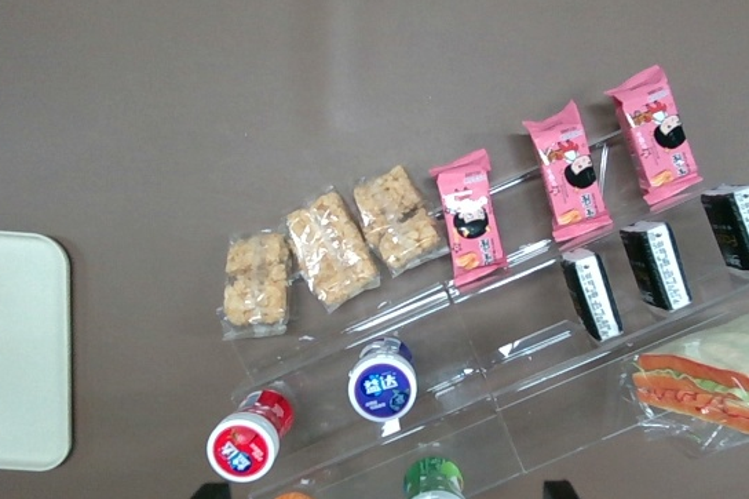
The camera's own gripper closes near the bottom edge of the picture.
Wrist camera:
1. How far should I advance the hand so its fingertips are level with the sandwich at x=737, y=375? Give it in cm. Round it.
20 centimeters.
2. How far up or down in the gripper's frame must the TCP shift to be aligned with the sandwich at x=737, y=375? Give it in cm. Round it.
Down by 2 centimeters.
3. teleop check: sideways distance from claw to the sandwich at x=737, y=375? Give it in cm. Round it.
Right by 22 centimeters.
